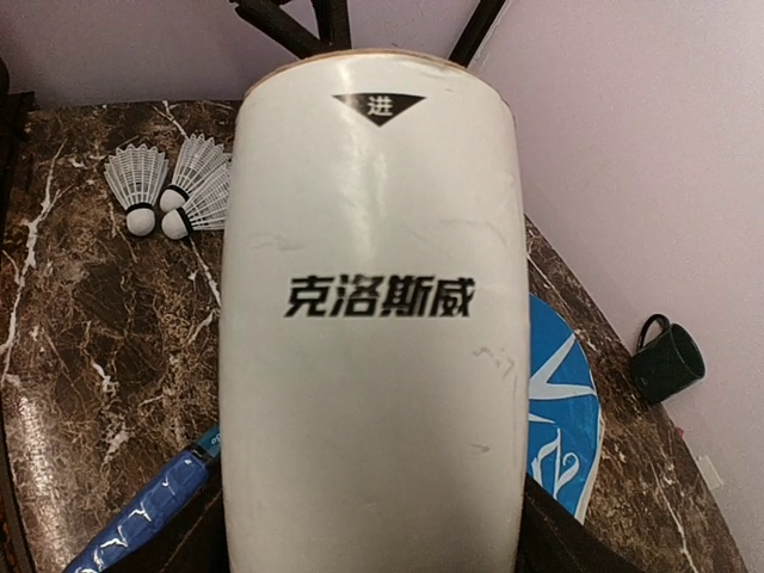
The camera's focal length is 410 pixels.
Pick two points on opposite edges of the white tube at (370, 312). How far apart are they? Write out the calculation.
Actual size ~ 5.1 cm
Edges: (222, 312), (527, 312)
Size in the image = 527 - 222 = 305 px
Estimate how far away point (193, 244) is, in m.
0.35
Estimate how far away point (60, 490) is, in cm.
18.3
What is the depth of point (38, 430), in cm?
19.7
